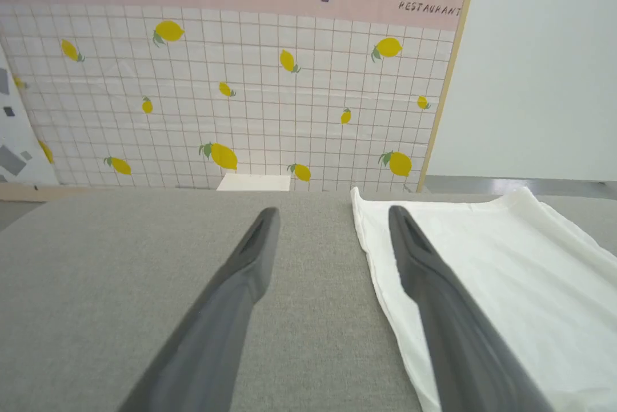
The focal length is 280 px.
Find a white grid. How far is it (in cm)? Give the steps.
Location: (277, 125)
Endpoints: (22, 93), (437, 103)
Apparent span = sqrt((437 - 22)^2 + (103 - 93)^2) = 415 px
Real span: about 125.3 cm
Depth = focal length * real span / apparent span = 280 * 125.3 / 415 = 84.5 cm
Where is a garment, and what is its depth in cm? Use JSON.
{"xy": [590, 324], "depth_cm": 25.2}
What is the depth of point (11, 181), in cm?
93.5
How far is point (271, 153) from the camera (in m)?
0.931
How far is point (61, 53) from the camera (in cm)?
73.6
